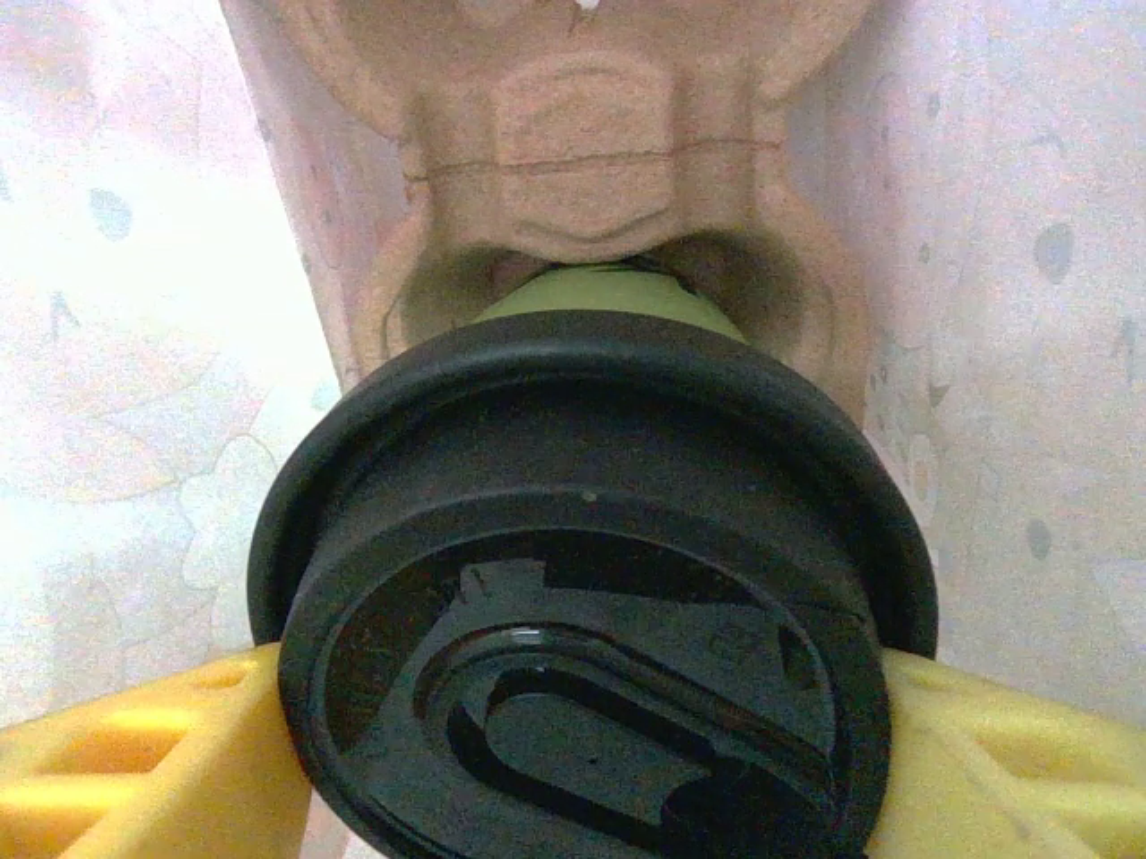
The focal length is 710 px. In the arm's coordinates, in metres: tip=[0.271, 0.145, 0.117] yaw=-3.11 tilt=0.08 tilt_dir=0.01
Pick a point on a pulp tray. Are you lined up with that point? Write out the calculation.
Pulp tray: at (591, 126)
Where the gripper would land: (579, 680)
Gap right in the picture ≈ -0.004 m
Gap up in the picture ≈ 0.064 m
Picture right, in the arm's axes = (cos(yaw), sin(yaw)) = (cos(-3.11), sin(-3.11)) = (-1.000, -0.032)
Picture up, in the arm's axes = (-sin(yaw), cos(yaw)) = (0.032, -1.000)
Move = gap right × picture right + gap up × picture up = -0.004 × (-1.000, -0.032) + 0.064 × (0.032, -1.000) = (0.006, -0.064) m
New position = tip + move = (0.271, 0.145) + (0.006, -0.064) = (0.277, 0.081) m
Length of the move = √(0.006² + (-0.064)²) = 0.064 m
Lined up (within 0.02 m)? 0.064 ≥ 0.02, so no
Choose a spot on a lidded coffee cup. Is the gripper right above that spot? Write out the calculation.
Lidded coffee cup: at (591, 591)
Where the gripper would land: (579, 680)
Gap right in the picture ≈ 0.002 m
Gap up in the picture ≈ 0.026 m
Picture right, in the arm's axes = (cos(yaw), sin(yaw)) = (cos(-3.11), sin(-3.11)) = (-1.000, -0.032)
Picture up, in the arm's axes = (-sin(yaw), cos(yaw)) = (0.032, -1.000)
Move = gap right × picture right + gap up × picture up = 0.002 × (-1.000, -0.032) + 0.026 × (0.032, -1.000) = (-0.001, -0.026) m
New position = tip + move = (0.271, 0.145) + (-0.001, -0.026) = (0.270, 0.119) m
Length of the move = √((-0.001)² + (-0.026)²) = 0.026 m
Lined up (within 0.02 m)? 0.026 ≥ 0.02, so no
